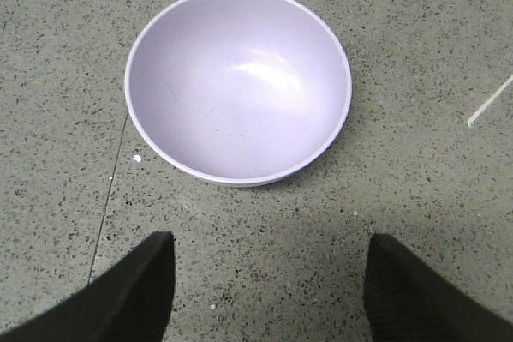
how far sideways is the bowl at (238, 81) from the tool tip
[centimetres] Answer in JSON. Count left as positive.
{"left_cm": 2.3}
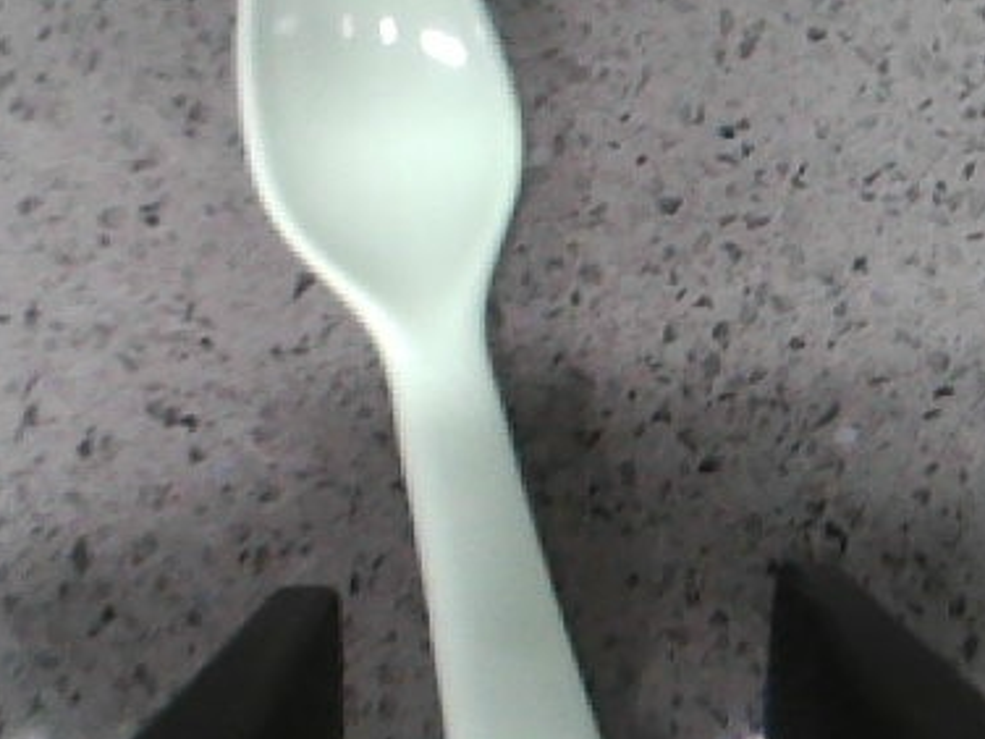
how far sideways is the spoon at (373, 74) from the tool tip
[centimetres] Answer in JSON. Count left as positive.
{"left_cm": 2.0}
